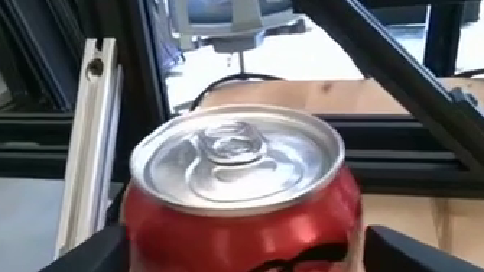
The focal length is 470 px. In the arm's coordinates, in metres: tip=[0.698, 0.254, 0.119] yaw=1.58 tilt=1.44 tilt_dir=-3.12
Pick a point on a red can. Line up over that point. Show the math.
Red can: at (243, 198)
Where the gripper would land: (261, 244)
Error right in the image ~ -0.003 m
Error up in the image ~ -0.006 m, ignoring height (the point only appears above the landing spot because of the viewpoint)
Image right, in the arm's axes = (cos(yaw), sin(yaw)) = (cos(1.58), sin(1.58)) = (-0.009, 1.000)
Image up, in the arm's axes = (-sin(yaw), cos(yaw)) = (-1.000, -0.009)
Move = error right * image right + error up * image up = -0.003 * (-0.009, 1.000) + (-0.006) * (-1.000, -0.009) = (0.006, -0.003) m
Target = tip + move = (0.698, 0.254) + (0.006, -0.003) = (0.704, 0.251) m
Length of the move = sqrt(0.006**2 + (-0.003)**2) = 0.007 m
Already lined up (within 0.02 m)? 0.007 < 0.02, so yes
